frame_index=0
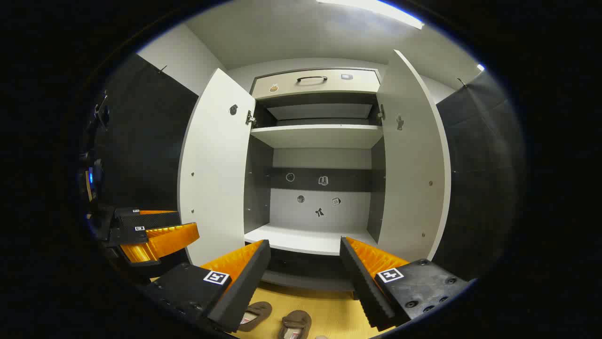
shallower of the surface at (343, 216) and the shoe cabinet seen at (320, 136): the shoe cabinet seen at (320, 136)
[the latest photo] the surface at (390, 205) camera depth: 0.35 metres
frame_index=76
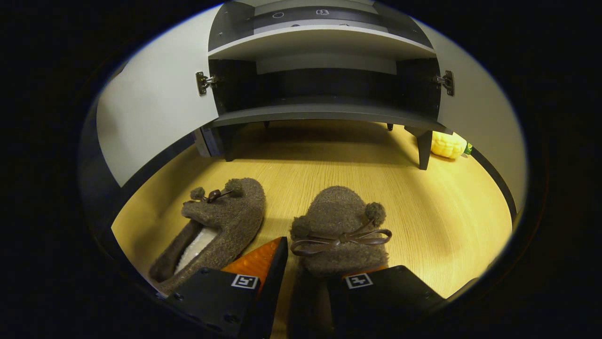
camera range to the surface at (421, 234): 0.14 metres
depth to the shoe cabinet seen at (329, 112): 0.22 metres
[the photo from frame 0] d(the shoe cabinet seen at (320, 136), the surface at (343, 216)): 0.43 metres
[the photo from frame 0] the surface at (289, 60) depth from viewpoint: 1.47 metres
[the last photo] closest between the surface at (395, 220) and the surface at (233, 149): the surface at (395, 220)
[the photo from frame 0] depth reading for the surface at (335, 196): 0.69 metres
